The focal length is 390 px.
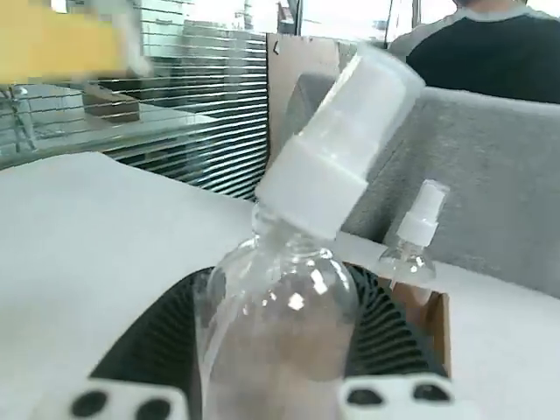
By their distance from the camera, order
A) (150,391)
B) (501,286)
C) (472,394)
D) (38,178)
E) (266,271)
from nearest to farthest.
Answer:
(150,391), (266,271), (472,394), (501,286), (38,178)

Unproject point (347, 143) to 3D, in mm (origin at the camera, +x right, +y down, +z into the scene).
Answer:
(14, -16, 94)

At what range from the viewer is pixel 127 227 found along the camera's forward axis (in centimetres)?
56.2

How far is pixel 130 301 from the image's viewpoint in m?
0.42

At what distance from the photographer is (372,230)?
0.60m

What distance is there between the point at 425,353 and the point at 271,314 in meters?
0.04

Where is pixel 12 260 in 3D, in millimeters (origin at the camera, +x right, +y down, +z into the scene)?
(-317, 57, 454)

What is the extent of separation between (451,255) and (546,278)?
0.11 m

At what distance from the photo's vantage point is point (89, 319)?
38.3cm

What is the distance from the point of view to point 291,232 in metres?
0.10

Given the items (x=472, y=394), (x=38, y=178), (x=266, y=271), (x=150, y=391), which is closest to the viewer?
(x=150, y=391)

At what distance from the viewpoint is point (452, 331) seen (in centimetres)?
42.1

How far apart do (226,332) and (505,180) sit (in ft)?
1.51

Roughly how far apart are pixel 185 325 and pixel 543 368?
41.5 cm

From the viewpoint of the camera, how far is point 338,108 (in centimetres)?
9.5

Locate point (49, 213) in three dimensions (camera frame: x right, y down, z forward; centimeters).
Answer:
(-34.6, 0.5, 57.3)

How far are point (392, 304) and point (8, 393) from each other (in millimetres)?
326

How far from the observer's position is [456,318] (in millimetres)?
443

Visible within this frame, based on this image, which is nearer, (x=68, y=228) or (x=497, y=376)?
(x=497, y=376)

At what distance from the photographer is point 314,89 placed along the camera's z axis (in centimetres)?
56.8

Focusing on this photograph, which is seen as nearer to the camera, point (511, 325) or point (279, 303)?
point (279, 303)

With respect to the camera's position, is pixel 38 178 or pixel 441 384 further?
pixel 38 178

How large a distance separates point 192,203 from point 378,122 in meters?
0.59
